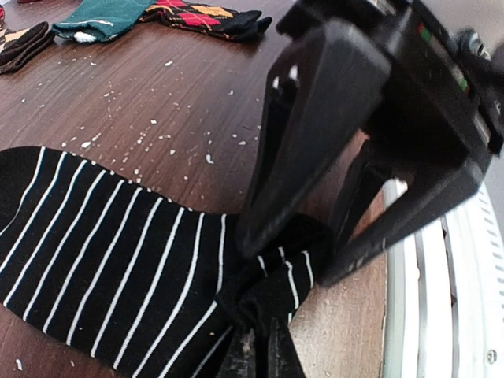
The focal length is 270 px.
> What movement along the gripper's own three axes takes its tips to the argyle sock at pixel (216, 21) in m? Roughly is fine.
left by 0.05 / up by 0.15 / forward by 0.23
